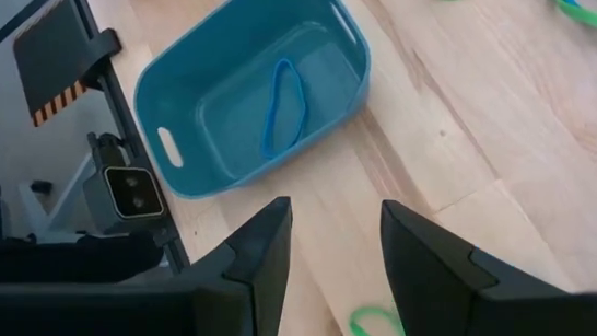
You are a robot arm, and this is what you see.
In the wrist view, how should the gripper be shifted to sit in line with the blue basket located at <189, 62>, in cm?
=> left: 9.4 cm; up: 2.6 cm
what is distance of the blue basket located at <189, 62> to the camera
[cm]
=> roughly 25.6 cm
